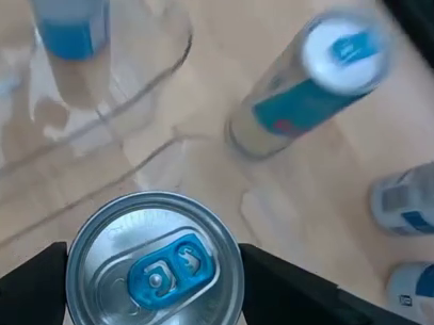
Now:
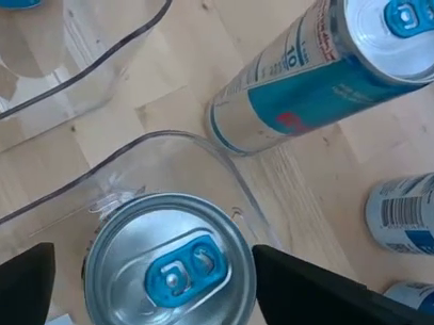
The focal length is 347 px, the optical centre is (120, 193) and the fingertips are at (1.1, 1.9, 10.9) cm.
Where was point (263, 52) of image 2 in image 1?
[261, 79]
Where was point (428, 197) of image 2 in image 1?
[416, 183]
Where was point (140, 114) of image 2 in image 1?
[173, 131]
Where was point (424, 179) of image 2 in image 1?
[413, 169]
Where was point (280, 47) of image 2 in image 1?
[270, 75]
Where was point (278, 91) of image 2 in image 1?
[273, 105]
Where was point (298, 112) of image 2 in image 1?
[289, 120]
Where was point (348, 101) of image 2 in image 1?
[320, 109]
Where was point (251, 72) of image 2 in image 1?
[254, 93]
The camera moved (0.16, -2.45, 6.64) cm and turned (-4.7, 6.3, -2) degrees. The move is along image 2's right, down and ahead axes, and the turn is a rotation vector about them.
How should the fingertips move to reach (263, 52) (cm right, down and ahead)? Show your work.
Match in image 1: (261, 79)
Lens distortion: small
Without the rotation = (261, 79) rotated by (4.7, -6.3, 2) degrees = (226, 56)
Parallax in x = 226 - 263 = -37 px
Pixels from centre = 226 - 120 = 106 px
Depth = (focal length * move right - pixels from centre * move ahead) / parallax = (347 * 0.16 - 106 * 6.64) / (-37) = (55.52 - 703.84) / (-37) = -648.32 / (-37) = 17.5 cm
Right of the camera = (x - centre x) * depth / focal length = (263 - 120) * 17.5 / 347 = 7.2 cm
Down from the camera = (y - centre y) * depth / focal length = (52 - 193) * 17.5 / 347 = -7.1 cm
From the fingertips = (right, down, depth) - fingertips = (7.2, -7.1, 17.5) - (1.1, 1.9, 10.9) = (6.1, -9.0, 6.6) cm
Would the fingertips close on that exact spot? no
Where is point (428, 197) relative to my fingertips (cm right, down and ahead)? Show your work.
Match in image 1: (416, 183)
Lens distortion: small
Without the rotation = (416, 183) rotated by (4.7, -6.3, 2) degrees = (357, 165)
Parallax in x = 357 - 428 = -71 px
Pixels from centre = 357 - 120 = 237 px
Depth = (focal length * move right - pixels from centre * move ahead) / parallax = (347 * 0.16 - 237 * 6.64) / (-71) = (55.52 - 1573.68) / (-71) = -1518.16 / (-71) = 21.4 cm
Right of the camera: about 19.3 cm
Down from the camera: about 0.3 cm
From the fingertips = (right, down, depth) - fingertips = (19.3, 0.3, 21.4) - (1.1, 1.9, 10.9) = (18.2, -1.6, 10.5) cm
Would the fingertips close on that exact spot? no
